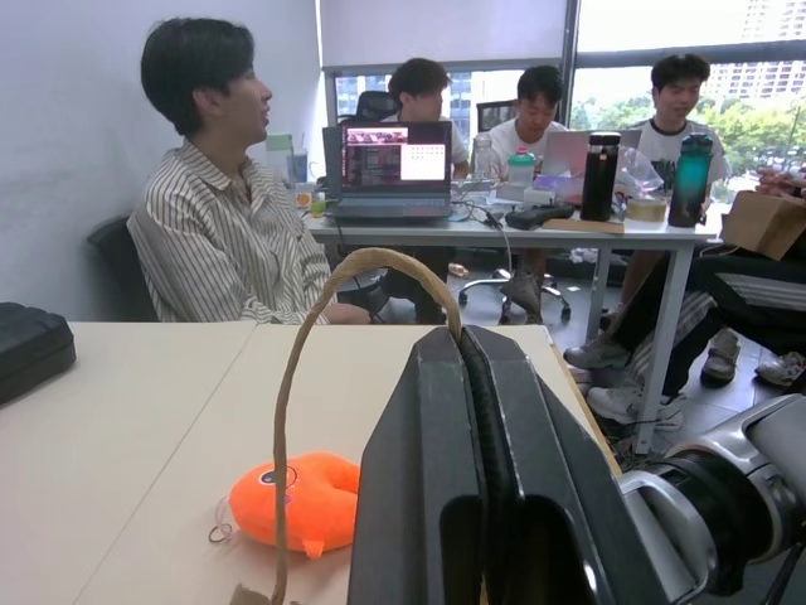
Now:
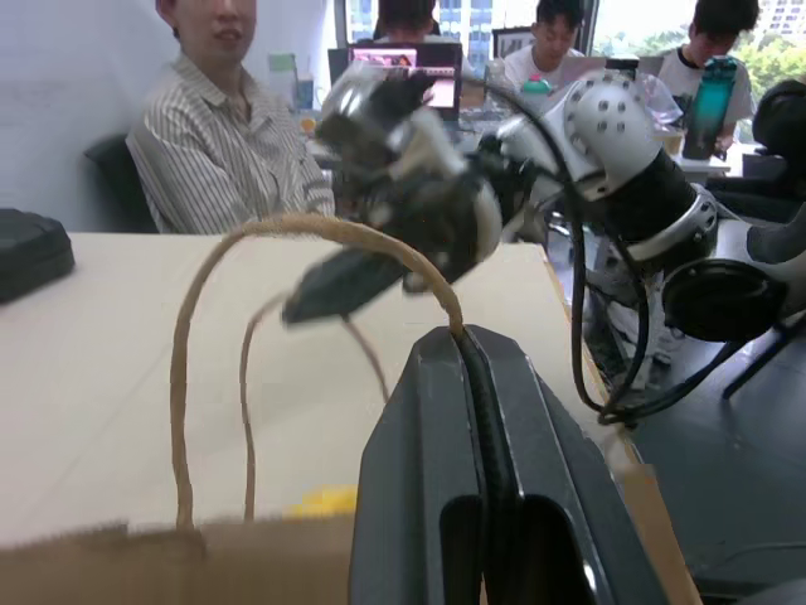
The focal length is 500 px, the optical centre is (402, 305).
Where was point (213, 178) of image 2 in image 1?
[213, 261]
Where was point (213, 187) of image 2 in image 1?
[213, 269]
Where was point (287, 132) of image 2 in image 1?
[285, 210]
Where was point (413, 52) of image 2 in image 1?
[405, 130]
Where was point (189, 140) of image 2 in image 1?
[190, 225]
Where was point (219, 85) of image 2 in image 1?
[223, 169]
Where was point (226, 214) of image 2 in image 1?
[225, 296]
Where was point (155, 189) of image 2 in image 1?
[156, 273]
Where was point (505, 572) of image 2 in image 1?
on the gripper
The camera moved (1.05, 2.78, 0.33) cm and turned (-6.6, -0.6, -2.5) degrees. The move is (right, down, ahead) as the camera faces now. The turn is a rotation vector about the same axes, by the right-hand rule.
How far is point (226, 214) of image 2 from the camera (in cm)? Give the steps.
Match in image 1: (225, 296)
Lens distortion: small
Without the rotation = (225, 296) rotated by (6.6, 0.6, 2.5) degrees = (231, 230)
Parallax in y = 230 - 214 = 16 px
Pixels from centre = 230 - 305 = -75 px
Depth = (focal length * move down - pixels from centre * move ahead) / parallax = (500 * 2.78 - (-75) * 0.33) / 16 = (1390 - (-24.75)) / 16 = 1414.75 / 16 = 88.4 cm
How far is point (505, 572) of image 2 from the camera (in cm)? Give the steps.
Match in image 1: it moves with the camera, so can't triangulate
Depth ≈ 6.2 cm
